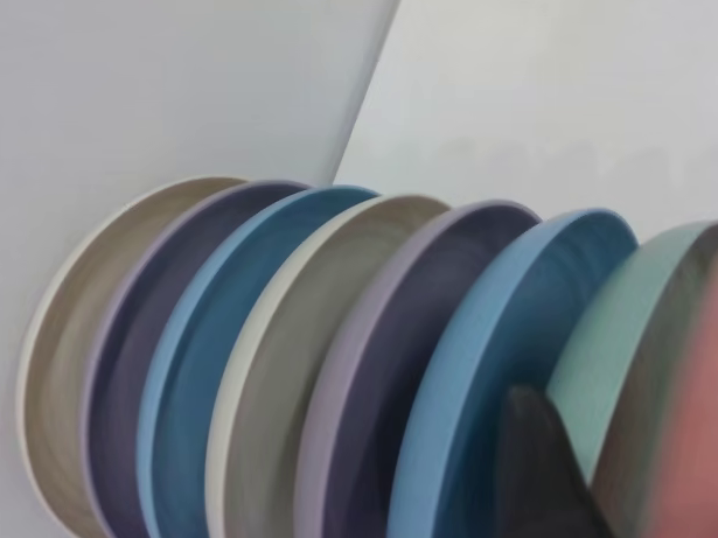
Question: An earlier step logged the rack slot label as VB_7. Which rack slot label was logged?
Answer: VB_7

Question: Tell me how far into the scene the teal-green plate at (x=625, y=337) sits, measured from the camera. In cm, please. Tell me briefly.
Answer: Roughly 19.1 centimeters from the viewpoint.

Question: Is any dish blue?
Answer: Yes, there are blue ones.

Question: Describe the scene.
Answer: A row of round, shallow dishes in beige, purple, blue, green and pink overlaps across the view. The background is plain and pale, and a blurry dark shape sits in front of the dishes near the bottom.

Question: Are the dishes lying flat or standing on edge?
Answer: They appear on edge in the photo, lined up in a row.

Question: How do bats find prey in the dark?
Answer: Many bats use echolocation, making calls and listening for the echoes.

